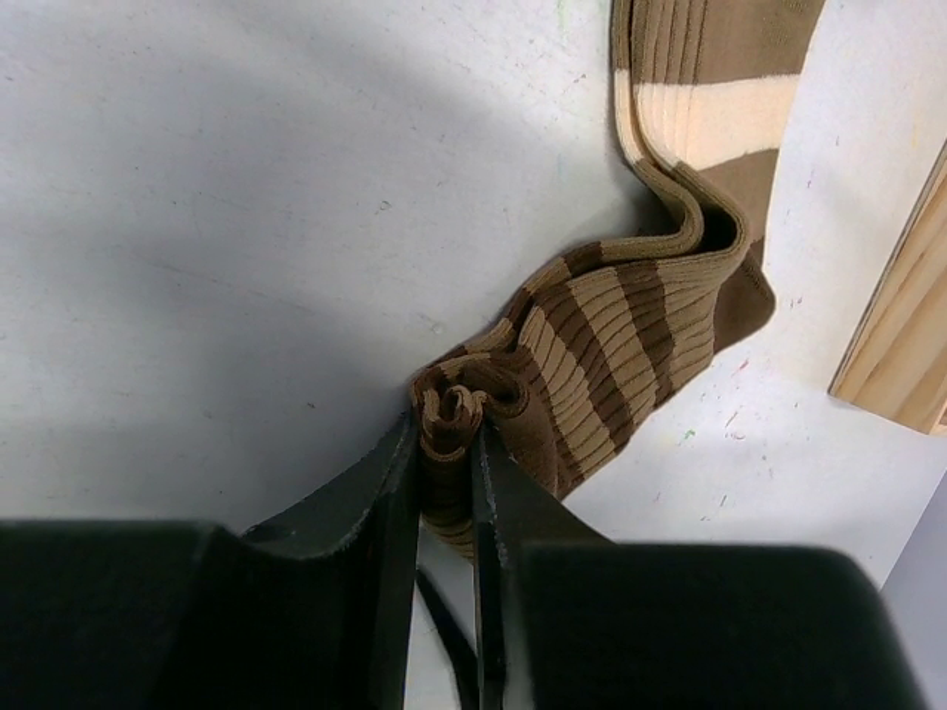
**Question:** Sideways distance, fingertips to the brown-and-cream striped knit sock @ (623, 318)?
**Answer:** 0.050 m right

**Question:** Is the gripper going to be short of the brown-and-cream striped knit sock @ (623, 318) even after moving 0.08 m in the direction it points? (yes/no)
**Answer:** no

